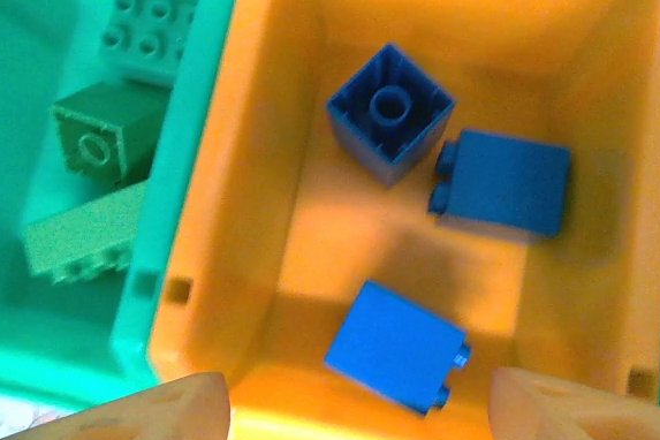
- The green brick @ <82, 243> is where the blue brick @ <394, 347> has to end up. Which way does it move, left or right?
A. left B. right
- A
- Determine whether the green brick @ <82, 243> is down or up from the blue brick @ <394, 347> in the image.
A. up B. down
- A
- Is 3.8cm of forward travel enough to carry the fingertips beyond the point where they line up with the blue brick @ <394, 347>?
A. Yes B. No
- B
